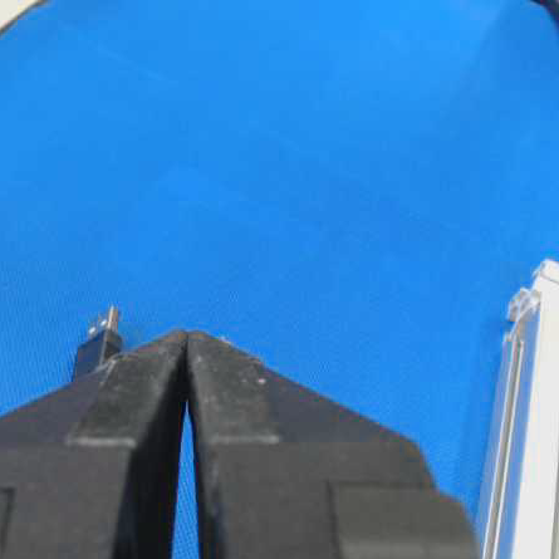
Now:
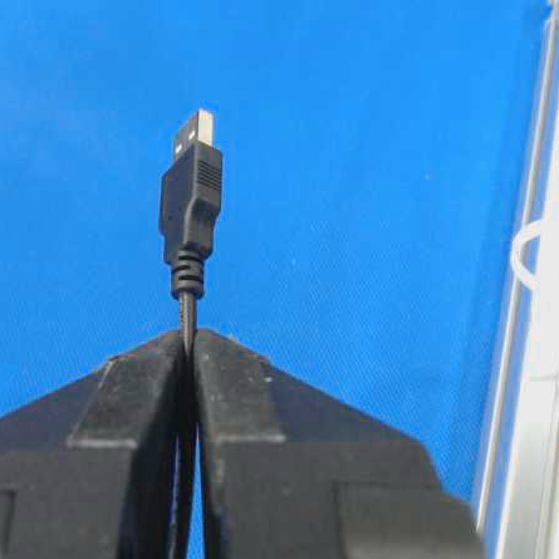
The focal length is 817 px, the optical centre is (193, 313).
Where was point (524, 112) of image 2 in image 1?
[479, 427]
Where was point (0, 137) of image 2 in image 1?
out of view
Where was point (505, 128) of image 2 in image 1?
[459, 443]
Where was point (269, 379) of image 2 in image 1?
on the gripper
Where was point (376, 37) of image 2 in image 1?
[329, 318]
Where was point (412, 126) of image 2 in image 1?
hidden
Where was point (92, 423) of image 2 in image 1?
on the gripper
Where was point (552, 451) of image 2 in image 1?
out of view
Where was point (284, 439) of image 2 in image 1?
on the gripper
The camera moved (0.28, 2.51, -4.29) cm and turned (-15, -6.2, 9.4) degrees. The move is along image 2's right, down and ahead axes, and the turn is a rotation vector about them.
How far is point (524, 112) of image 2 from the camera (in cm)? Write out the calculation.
Match in image 1: (479, 427)
Lens distortion: small
Corrected for the turn = (479, 427) rotated by (15, 6.2, -9.4) degrees = (582, 154)
Disparity in x = 582 - 524 = 58 px
Pixels from centre = 582 - 193 = 389 px
Depth = (focal length * move right - pixels from centre * move ahead) / disparity = (817 * 0.28 - 389 * (-4.29)) / 58 = (228.76 - (-1668.81)) / 58 = 1897.57 / 58 = 32.7 cm
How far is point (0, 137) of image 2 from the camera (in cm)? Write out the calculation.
Match in image 1: out of view, so can't triangulate
Estimated depth ~ 31.3 cm
